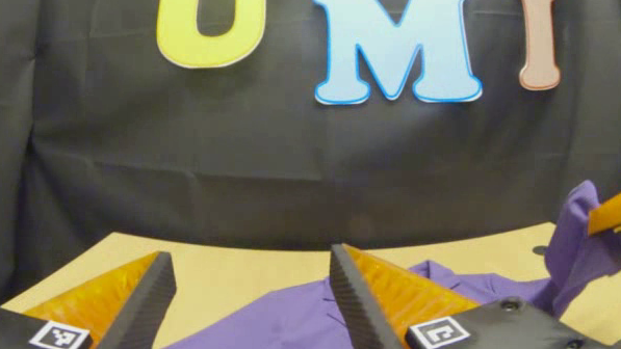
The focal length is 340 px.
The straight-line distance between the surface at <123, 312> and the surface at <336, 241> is 0.77 meters.
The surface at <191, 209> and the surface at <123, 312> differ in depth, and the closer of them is the surface at <123, 312>.
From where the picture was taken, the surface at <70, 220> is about 0.90 meters away.
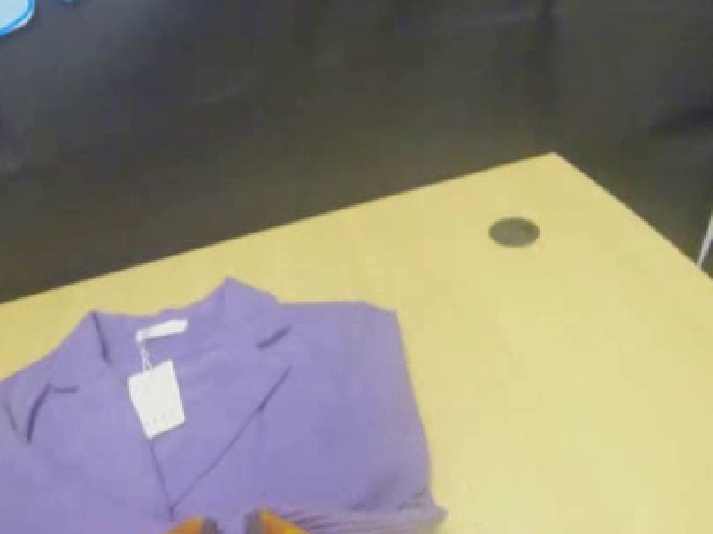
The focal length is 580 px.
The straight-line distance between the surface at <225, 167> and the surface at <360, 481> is 0.44 meters.
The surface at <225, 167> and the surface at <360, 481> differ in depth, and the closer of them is the surface at <360, 481>.
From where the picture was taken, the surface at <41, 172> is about 0.58 meters away.
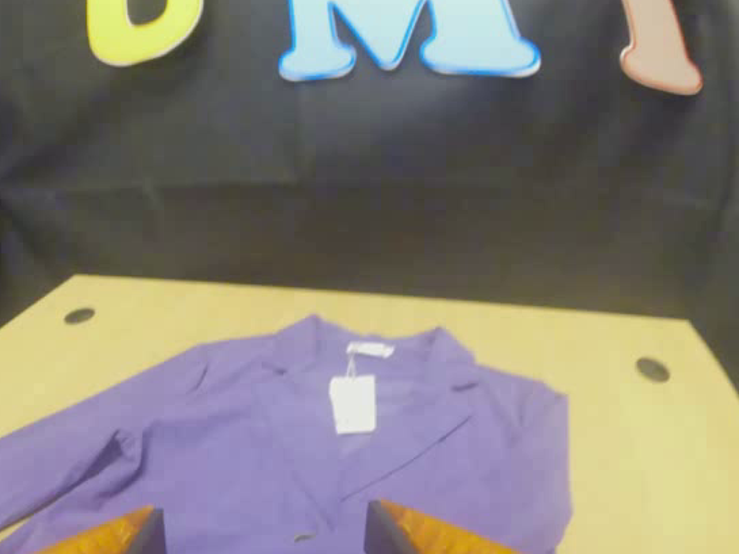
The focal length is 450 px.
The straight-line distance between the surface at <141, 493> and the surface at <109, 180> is 0.62 meters.
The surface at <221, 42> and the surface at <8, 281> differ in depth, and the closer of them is the surface at <221, 42>.
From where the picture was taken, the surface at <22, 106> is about 0.61 meters away.
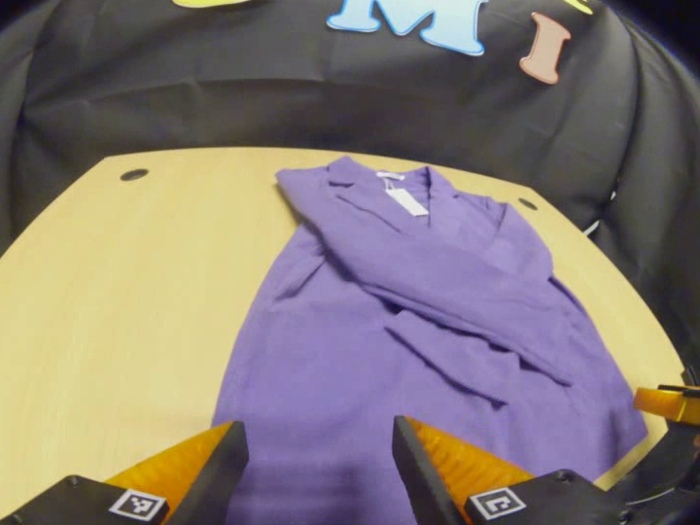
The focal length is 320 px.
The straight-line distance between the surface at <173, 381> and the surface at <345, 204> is 0.38 meters.
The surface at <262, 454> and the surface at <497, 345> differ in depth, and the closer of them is the surface at <262, 454>.
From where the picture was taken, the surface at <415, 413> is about 0.22 meters away.
